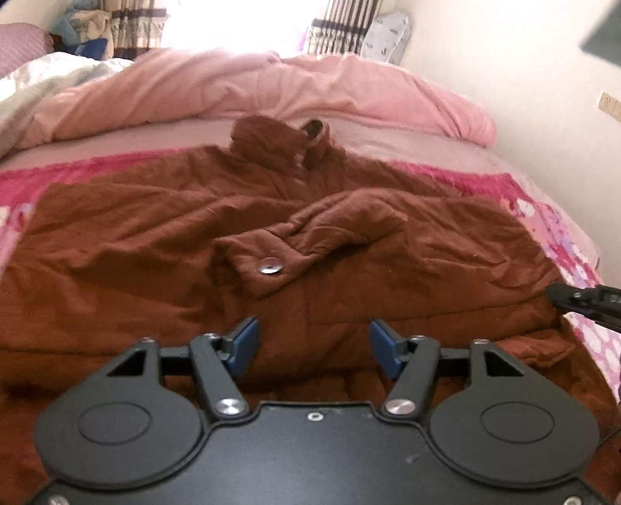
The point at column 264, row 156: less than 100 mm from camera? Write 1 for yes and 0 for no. 0
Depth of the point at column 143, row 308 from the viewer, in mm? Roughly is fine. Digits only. 151
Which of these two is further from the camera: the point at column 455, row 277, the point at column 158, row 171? point at column 158, row 171
